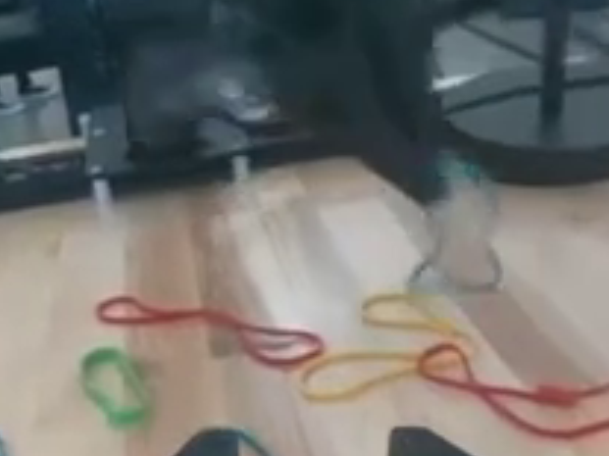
Query: does the spot at (463, 304) sit further than 300 millimeters away from the lens
Write 1 for yes and 0 for no.
Result: 1
Query: The spot at (166, 251) is less than 300 millimeters from camera, true? Write 1 for yes and 0 for no.
Result: 0
Query: Depth reading at the spot at (263, 275) in mm? Roughly is fine.
Result: 563 millimeters
